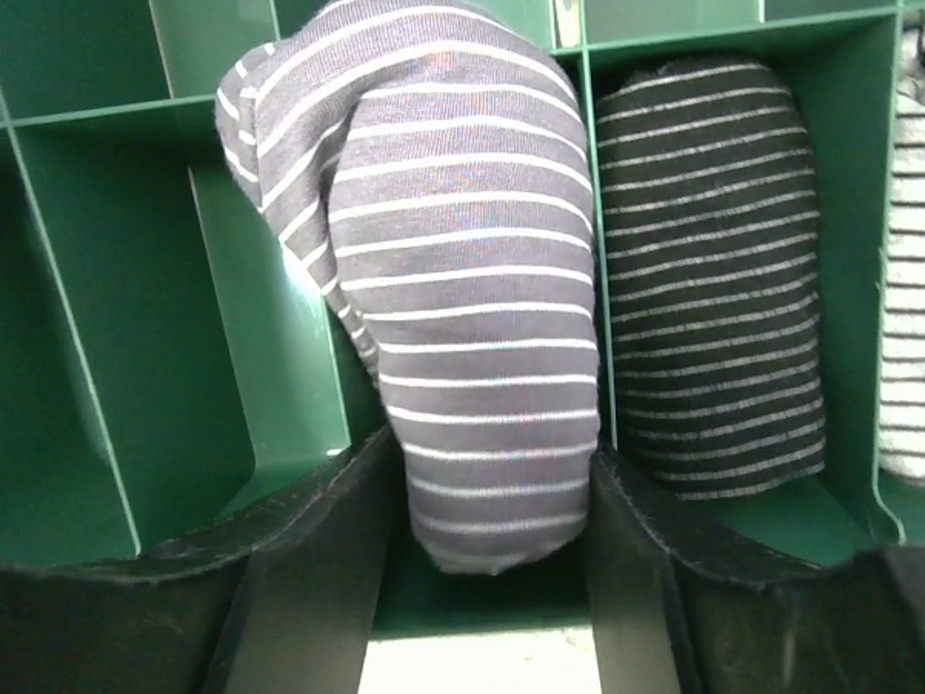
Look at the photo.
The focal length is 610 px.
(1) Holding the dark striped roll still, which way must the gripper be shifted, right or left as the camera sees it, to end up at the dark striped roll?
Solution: right
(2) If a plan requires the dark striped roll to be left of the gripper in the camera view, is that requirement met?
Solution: no
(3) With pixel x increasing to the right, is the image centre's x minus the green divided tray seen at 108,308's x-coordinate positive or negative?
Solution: positive
